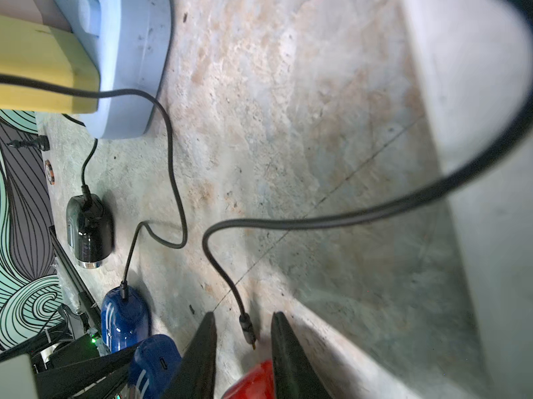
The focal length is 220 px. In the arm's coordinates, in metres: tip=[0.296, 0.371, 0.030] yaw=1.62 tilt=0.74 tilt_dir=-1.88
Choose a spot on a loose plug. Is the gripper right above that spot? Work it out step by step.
Loose plug: at (247, 328)
Spot straight below the gripper: (270, 298)
Error right in the picture: about -0.012 m
Error up in the picture: about -0.022 m
Picture right, in the arm's axes = (cos(yaw), sin(yaw)) = (cos(1.62), sin(1.62)) = (-0.049, 0.999)
Picture up, in the arm's axes = (-sin(yaw), cos(yaw)) = (-0.999, -0.049)
Move = error right * picture right + error up * picture up = -0.012 * (-0.049, 0.999) + (-0.022) * (-0.999, -0.049) = (0.023, -0.011) m
Goal = tip + move = (0.296, 0.371) + (0.023, -0.011) = (0.319, 0.360) m
Length of the move = sqrt(0.023^2 + (-0.011)^2) = 0.025 m
Lined up (within 0.02 m)? 0.025 >= 0.02, so no
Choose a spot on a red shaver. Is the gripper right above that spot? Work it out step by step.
Red shaver: at (247, 380)
Spot straight below the gripper: (270, 298)
Error right in the picture: about 0.000 m
Error up in the picture: about -0.032 m
Picture right, in the arm's axes = (cos(yaw), sin(yaw)) = (cos(1.62), sin(1.62)) = (-0.049, 0.999)
Picture up, in the arm's axes = (-sin(yaw), cos(yaw)) = (-0.999, -0.049)
Move = error right * picture right + error up * picture up = 0.000 * (-0.049, 0.999) + (-0.032) * (-0.999, -0.049) = (0.032, 0.002) m
Goal = tip + move = (0.296, 0.371) + (0.032, 0.002) = (0.328, 0.373) m
Length of the move = sqrt(0.032^2 + 0.002^2) = 0.032 m
Lined up (within 0.02 m)? 0.032 >= 0.02, so no
